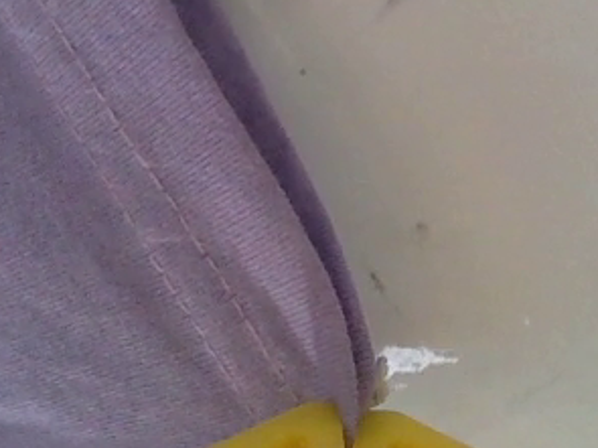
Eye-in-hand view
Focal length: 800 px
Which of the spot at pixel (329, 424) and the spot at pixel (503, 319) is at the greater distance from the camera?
the spot at pixel (503, 319)
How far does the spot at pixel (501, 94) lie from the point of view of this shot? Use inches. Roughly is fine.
4 in
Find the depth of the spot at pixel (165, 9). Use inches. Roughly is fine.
4 in
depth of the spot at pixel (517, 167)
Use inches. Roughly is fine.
4 in
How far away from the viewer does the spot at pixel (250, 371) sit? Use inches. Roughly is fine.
4 in
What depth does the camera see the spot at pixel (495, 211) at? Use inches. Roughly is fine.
4 in
